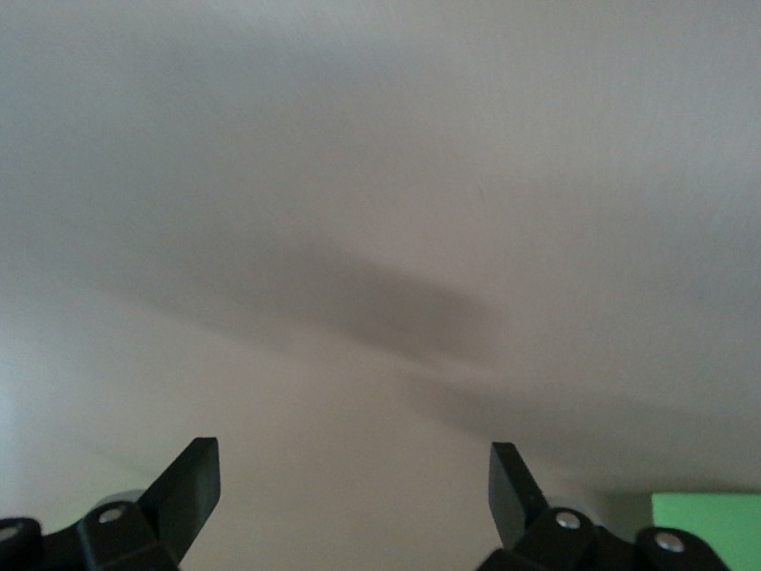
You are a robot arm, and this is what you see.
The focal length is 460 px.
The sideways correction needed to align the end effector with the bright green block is 0.17 m to the right.
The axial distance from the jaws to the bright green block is 0.04 m.
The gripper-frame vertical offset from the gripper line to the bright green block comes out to 0.05 m down.
